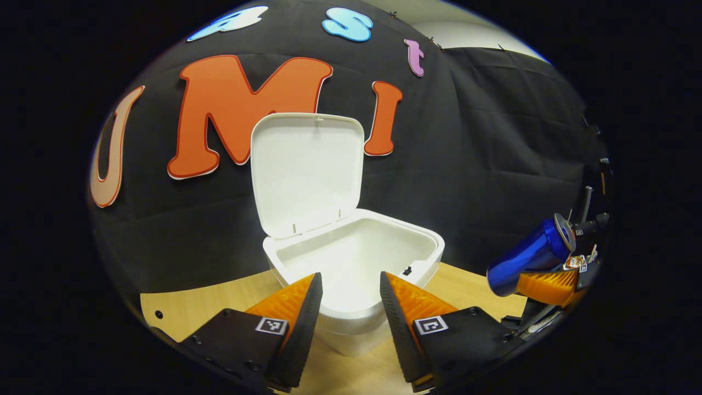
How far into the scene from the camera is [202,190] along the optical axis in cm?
26.2

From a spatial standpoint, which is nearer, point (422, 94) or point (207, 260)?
point (207, 260)

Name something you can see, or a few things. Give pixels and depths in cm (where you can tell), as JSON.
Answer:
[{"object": "light wooden desktop", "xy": [220, 296], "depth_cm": 32.2}, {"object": "black cloth wall", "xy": [493, 137], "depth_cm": 60.3}, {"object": "blue aluminium pop can", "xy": [529, 255]}, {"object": "white plastic garbage bin", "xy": [356, 269]}]

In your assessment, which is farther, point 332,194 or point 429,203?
point 429,203

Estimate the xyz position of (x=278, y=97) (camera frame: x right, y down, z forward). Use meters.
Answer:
(-0.159, -0.258, 0.298)

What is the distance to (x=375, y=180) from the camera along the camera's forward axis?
58.9 cm

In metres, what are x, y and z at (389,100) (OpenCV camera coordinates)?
(0.138, -0.414, 0.526)

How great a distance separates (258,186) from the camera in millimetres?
216

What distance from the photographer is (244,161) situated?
30.8 cm

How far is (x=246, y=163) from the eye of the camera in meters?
0.317

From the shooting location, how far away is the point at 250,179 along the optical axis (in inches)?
13.10

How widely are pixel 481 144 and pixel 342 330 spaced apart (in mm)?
969

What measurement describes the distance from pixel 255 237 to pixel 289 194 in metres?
0.222

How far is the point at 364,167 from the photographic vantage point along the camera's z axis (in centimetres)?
53.7

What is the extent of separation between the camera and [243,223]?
1.144 ft

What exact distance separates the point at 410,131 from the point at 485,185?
474mm

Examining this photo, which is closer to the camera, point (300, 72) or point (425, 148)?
point (300, 72)

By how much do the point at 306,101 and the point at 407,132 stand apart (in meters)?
0.448
